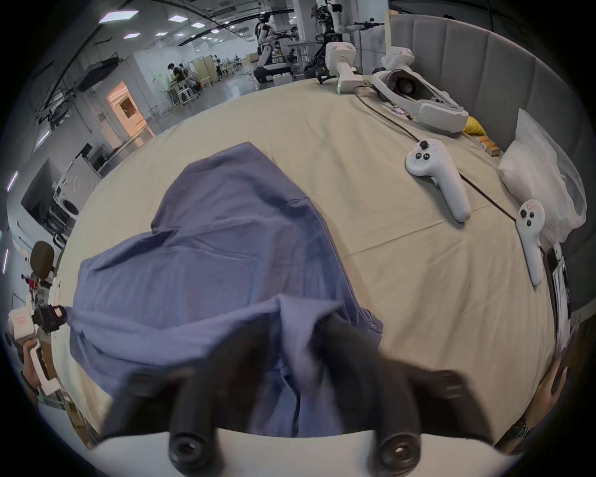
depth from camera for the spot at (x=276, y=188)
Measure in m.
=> 0.190 m or so.
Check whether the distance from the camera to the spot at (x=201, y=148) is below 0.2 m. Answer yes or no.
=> no
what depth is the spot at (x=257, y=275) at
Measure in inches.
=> Looks like 5.8 in.
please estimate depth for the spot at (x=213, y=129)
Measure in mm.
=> Its depth is about 382 mm.
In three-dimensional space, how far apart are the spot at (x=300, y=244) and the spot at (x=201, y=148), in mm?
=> Best guess: 344 mm.
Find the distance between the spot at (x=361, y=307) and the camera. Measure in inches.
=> Its depth is about 5.2 in.
